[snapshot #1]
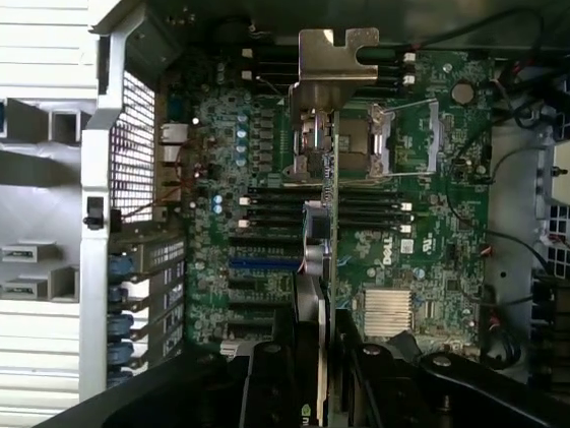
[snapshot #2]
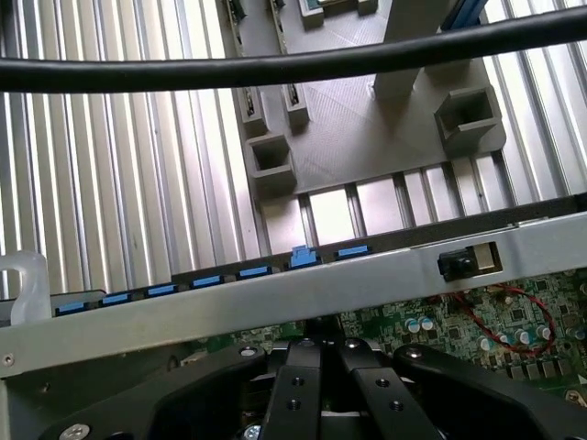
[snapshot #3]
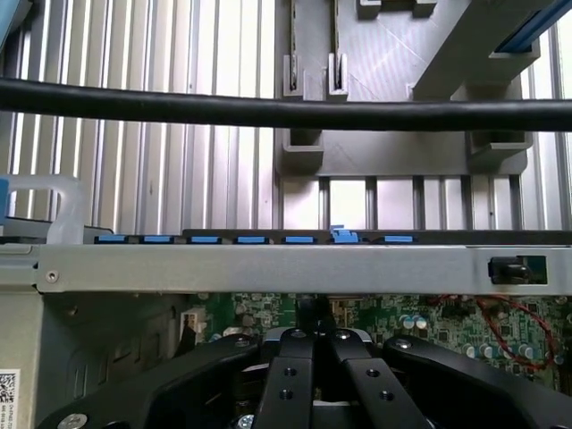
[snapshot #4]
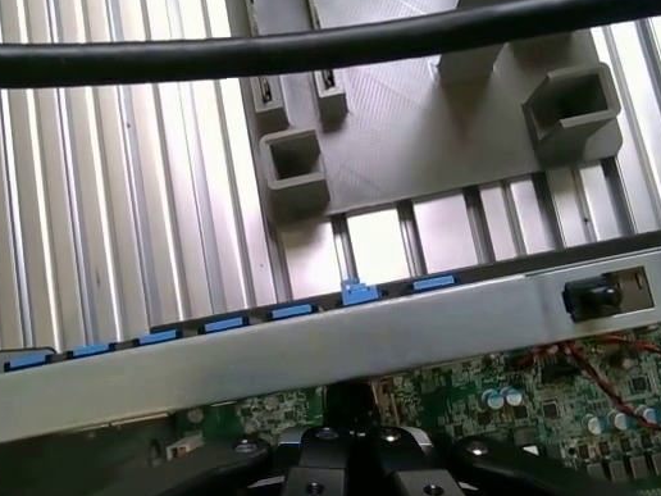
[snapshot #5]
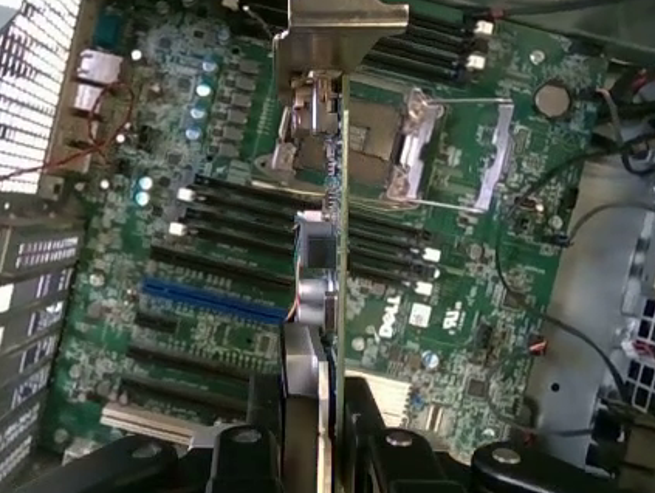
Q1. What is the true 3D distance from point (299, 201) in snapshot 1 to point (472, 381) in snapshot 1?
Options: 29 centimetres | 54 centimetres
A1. 29 centimetres

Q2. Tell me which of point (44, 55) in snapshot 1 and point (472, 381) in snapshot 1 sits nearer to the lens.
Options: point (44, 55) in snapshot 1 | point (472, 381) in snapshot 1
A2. point (472, 381) in snapshot 1

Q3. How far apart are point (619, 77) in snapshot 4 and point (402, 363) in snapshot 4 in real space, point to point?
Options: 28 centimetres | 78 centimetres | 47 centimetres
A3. 28 centimetres

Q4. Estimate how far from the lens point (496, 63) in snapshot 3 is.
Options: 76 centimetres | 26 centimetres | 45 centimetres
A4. 26 centimetres

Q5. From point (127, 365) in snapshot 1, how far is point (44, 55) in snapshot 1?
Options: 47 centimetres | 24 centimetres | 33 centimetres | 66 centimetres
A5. 33 centimetres

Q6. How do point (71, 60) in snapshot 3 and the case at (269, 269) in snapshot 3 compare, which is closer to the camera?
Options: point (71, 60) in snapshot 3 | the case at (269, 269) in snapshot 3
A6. the case at (269, 269) in snapshot 3

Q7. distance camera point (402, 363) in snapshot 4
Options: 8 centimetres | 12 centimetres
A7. 12 centimetres

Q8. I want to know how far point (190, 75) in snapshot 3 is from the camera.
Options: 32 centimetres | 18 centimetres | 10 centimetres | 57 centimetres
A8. 32 centimetres

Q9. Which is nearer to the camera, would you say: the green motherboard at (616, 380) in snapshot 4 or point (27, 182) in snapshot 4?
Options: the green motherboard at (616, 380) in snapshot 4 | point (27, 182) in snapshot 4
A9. the green motherboard at (616, 380) in snapshot 4

